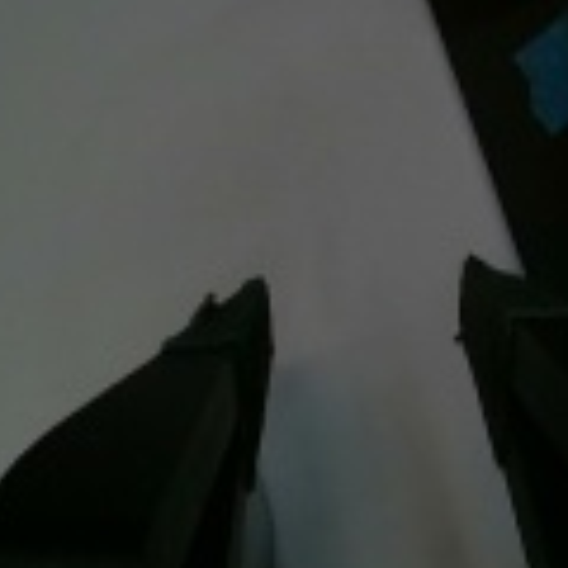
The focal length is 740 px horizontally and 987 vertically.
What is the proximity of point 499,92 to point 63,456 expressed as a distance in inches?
6.97

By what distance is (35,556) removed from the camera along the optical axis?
74 mm

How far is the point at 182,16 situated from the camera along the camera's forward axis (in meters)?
0.260

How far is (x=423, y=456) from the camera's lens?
0.689ft

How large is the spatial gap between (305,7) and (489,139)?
0.071 meters

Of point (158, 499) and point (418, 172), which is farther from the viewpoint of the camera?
point (418, 172)

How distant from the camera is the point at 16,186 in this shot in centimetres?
26.5

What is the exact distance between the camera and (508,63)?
22.7cm

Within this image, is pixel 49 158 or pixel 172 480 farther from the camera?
pixel 49 158

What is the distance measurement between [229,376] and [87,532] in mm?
38

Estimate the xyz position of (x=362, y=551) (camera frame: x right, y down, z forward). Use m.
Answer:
(0.022, 0.056, 0.210)

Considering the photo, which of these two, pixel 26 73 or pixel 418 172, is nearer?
pixel 418 172

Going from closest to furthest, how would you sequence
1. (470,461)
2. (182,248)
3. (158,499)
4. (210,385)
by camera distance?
(158,499)
(210,385)
(470,461)
(182,248)

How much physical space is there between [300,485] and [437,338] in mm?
51

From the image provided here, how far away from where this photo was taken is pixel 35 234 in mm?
259

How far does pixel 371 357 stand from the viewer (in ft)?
0.719

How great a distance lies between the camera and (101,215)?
253mm

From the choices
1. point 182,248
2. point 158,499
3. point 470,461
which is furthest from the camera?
point 182,248

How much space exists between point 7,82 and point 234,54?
0.088 m

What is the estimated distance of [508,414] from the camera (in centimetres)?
12.3

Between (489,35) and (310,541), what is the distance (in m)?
0.129

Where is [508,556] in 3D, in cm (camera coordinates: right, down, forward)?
(6.0, 5.5, 19.9)

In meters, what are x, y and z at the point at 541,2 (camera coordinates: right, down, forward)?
(0.082, -0.067, 0.228)
